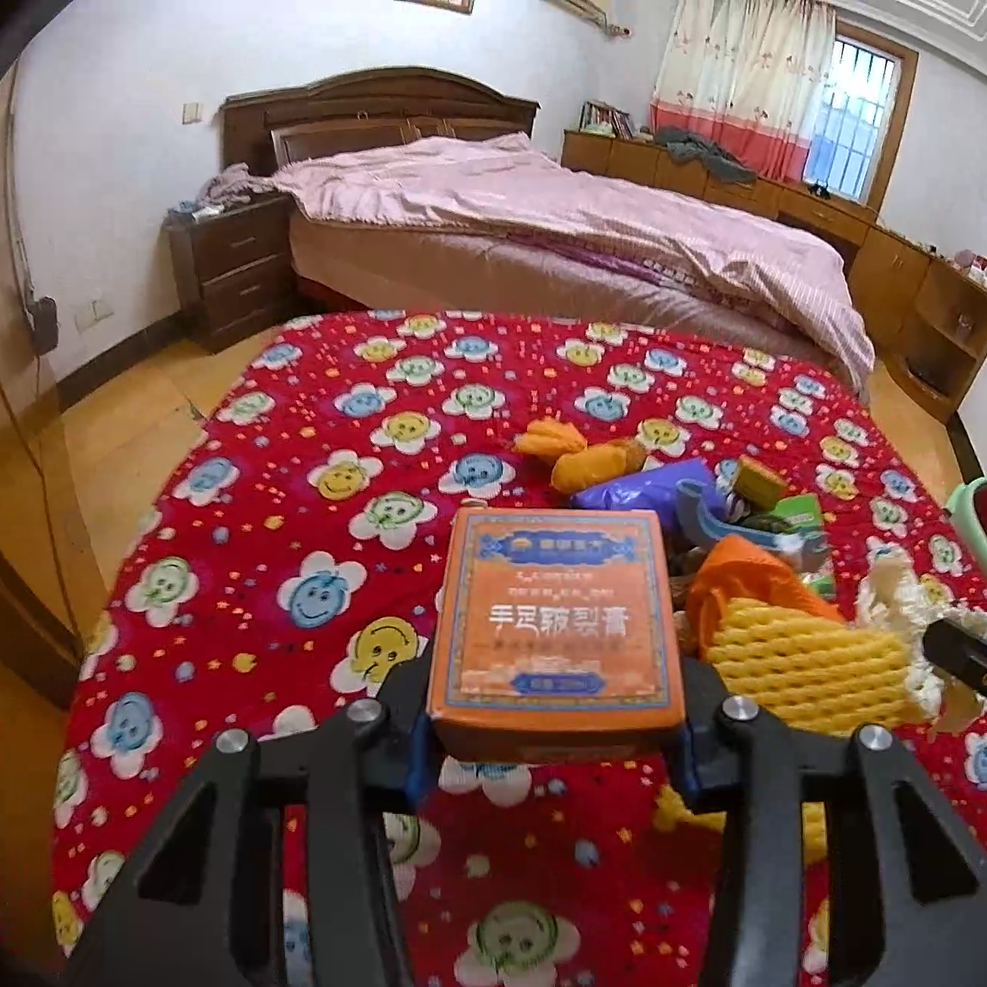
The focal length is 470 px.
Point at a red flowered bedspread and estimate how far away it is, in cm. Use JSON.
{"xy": [282, 574], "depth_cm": 18.5}
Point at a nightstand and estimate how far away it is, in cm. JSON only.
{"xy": [236, 282], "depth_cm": 123.2}
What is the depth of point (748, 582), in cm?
16.2
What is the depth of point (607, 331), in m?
0.404
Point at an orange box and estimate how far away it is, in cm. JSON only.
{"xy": [556, 659], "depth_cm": 8.3}
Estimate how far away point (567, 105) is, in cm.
258.1
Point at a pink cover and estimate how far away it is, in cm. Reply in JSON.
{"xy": [797, 279], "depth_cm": 79.5}
